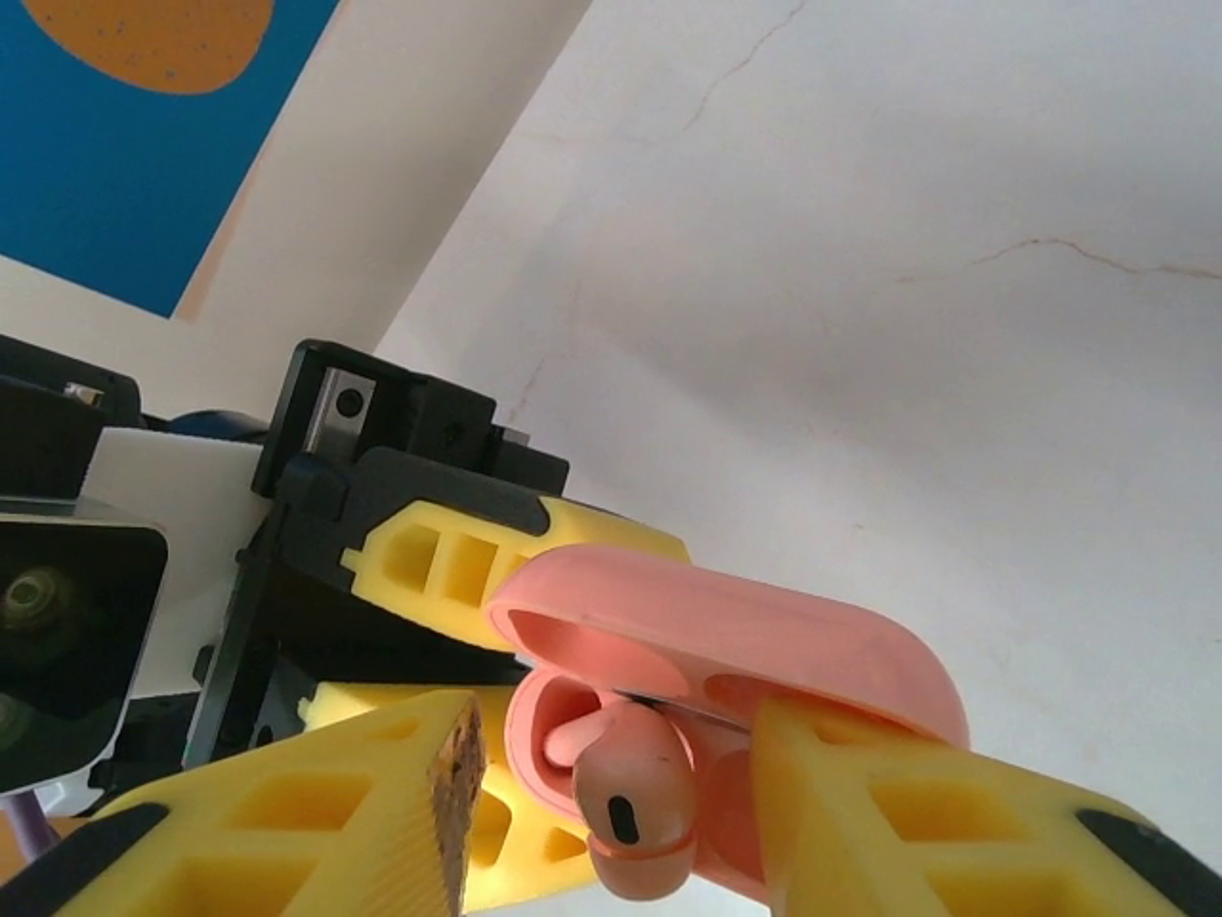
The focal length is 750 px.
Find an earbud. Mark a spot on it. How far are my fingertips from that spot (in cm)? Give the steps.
Where the fingertips would meet: at (618, 727), depth ≈ 9.4 cm
Earbud: at (634, 782), depth ≈ 8.6 cm
Ahead = object depth - fingertip depth = 8.6 - 9.4 = -0.8 cm
Right of the fingertips ≈ 0.2 cm
Down from the fingertips ≈ 0.4 cm
Straight-line distance = sqrt(ahead^2 + right^2 + down^2) = sqrt((-0.8)^2 + 0.2^2 + 0.4^2) = 0.9 cm
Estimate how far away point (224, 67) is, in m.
0.52
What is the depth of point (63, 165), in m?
0.50
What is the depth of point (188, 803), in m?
0.06
